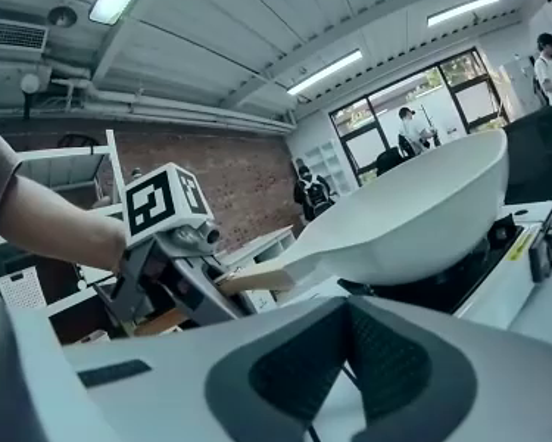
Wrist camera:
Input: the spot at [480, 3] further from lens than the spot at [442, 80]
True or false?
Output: False
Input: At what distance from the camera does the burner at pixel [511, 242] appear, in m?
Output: 0.17
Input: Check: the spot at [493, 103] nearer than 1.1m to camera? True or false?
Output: False
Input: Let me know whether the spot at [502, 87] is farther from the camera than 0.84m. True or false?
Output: True
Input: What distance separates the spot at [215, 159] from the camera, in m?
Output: 3.13
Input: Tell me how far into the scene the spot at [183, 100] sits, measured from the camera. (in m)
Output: 2.89
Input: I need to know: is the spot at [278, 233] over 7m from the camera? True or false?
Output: False
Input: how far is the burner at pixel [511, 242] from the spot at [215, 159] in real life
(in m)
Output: 3.28
